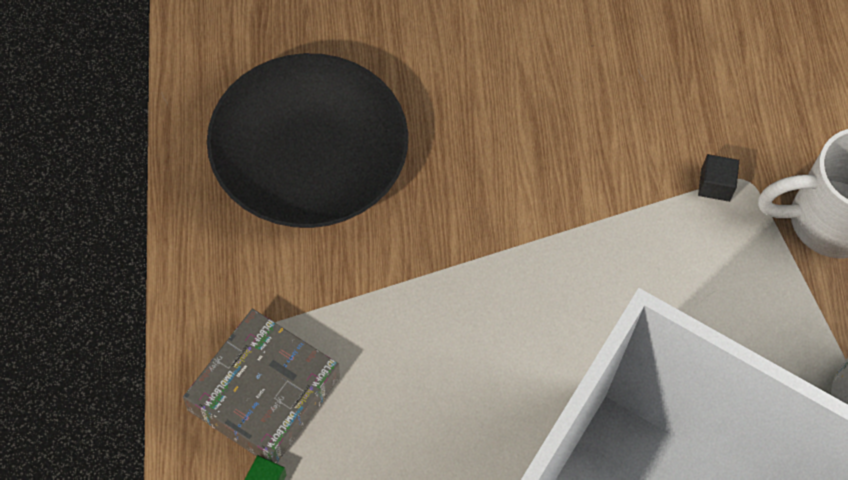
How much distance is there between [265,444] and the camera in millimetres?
980

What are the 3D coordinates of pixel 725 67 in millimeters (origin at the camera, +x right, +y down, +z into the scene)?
(248, -142, 1165)

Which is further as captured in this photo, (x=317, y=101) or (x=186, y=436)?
(x=317, y=101)

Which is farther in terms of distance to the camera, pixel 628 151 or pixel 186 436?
pixel 628 151

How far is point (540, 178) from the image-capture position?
111.4 centimetres

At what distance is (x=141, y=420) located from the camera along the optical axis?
1.906 m

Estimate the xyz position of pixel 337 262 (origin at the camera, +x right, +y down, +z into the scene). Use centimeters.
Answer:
(-6.6, 1.7, 107.6)

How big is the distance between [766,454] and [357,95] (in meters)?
0.418

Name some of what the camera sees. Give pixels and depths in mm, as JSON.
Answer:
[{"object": "cube", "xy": [718, 177], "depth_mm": 1089}, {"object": "bowl", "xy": [307, 140], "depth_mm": 1118}]

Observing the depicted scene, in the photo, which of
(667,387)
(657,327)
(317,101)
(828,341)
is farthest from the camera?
(317,101)

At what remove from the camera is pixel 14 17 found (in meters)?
2.184

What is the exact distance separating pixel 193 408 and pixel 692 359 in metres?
0.351

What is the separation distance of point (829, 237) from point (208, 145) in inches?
18.66

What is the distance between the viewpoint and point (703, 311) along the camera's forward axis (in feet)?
3.502

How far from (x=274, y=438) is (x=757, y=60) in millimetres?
509

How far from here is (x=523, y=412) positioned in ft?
3.372

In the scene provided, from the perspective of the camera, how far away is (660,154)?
1127mm

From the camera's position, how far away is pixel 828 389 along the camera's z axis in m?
1.043
